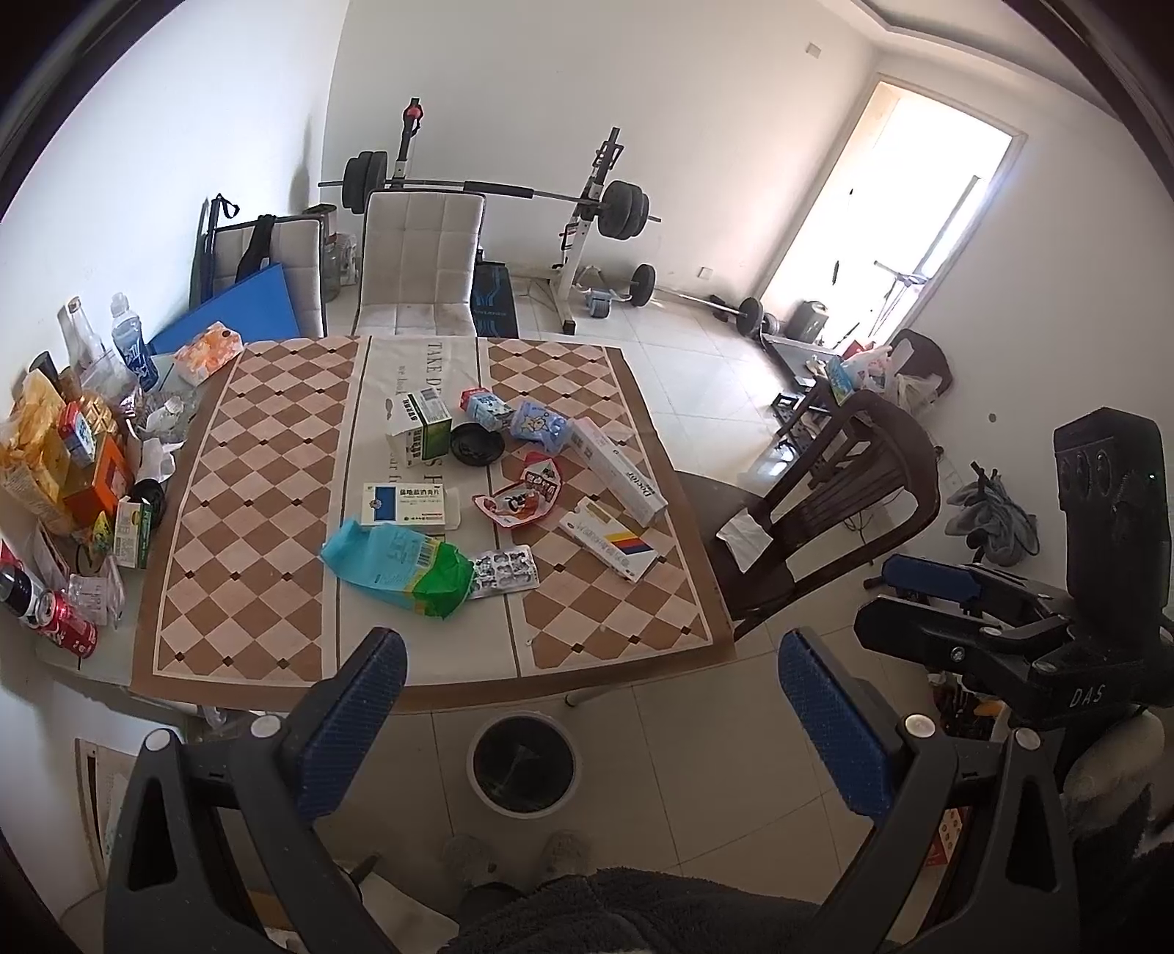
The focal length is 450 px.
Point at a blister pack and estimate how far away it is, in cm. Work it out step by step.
Location: (505, 571)
Edge pixels: (497, 550), (504, 594)
Size in pixels = √((504 − 497)² + (594 − 550)²) = 45 px
Real size ≈ 4.4 cm
Depth = focal length × real size / size in pixels = 450 × 4.4 / 45 = 44.0 cm
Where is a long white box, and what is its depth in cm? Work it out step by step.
Location: (621, 470)
Edge pixels: (570, 421), (657, 514)
Size in pixels = √((657 − 570)² + (514 − 421)²) = 127 px
Real size ≈ 15.1 cm
Depth = focal length × real size / size in pixels = 450 × 15.1 / 127 = 53.5 cm
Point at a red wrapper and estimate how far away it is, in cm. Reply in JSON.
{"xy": [523, 497], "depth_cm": 48.6}
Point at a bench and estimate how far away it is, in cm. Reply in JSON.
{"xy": [243, 470], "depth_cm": 40.6}
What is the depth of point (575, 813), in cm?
83.0
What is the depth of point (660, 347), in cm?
218.0
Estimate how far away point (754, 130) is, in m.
1.837
